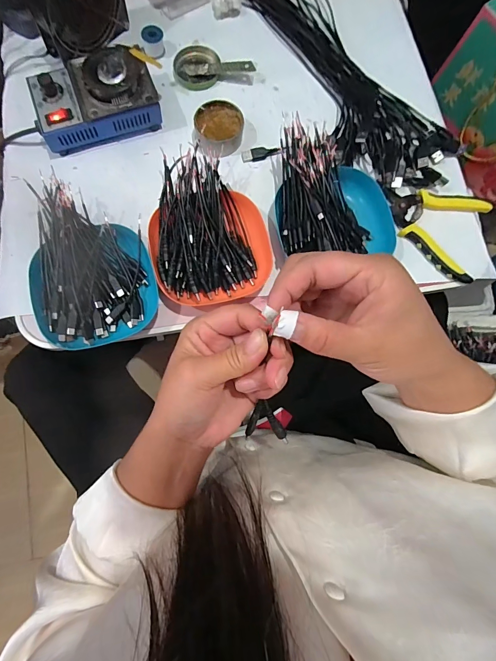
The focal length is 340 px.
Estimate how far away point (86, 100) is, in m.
0.412
